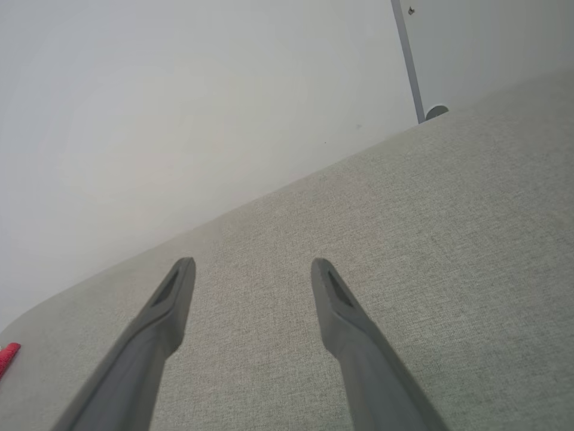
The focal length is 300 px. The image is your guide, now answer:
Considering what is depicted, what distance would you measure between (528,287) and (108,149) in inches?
24.84

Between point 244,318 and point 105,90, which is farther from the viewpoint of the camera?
point 105,90

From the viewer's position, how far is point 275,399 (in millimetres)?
191

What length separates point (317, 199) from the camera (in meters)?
0.345

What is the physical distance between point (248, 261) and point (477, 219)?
0.196m

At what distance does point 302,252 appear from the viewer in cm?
27.9

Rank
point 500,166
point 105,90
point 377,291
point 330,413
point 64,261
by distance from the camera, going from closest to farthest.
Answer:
point 330,413 < point 377,291 < point 500,166 < point 105,90 < point 64,261

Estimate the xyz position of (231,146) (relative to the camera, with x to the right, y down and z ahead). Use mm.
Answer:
(-108, -134, 570)

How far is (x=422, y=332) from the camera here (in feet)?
0.613

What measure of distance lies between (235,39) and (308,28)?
0.116 meters

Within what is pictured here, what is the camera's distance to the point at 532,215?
0.713 feet

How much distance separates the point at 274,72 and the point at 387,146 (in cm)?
24.5

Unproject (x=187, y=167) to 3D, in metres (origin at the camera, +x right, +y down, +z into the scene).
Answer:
(-0.202, -0.098, 0.584)

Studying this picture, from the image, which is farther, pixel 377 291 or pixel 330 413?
pixel 377 291

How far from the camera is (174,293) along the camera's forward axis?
0.087m

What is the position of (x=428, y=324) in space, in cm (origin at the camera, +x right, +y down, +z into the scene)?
(8.4, 6.6, 18.9)

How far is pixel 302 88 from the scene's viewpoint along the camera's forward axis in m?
0.524

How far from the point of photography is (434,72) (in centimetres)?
56.1

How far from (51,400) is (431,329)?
362 mm

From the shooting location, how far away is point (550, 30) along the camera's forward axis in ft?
1.787

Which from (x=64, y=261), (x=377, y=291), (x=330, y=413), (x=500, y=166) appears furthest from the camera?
(x=64, y=261)

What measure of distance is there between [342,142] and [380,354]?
21.46 inches

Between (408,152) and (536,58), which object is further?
(536,58)
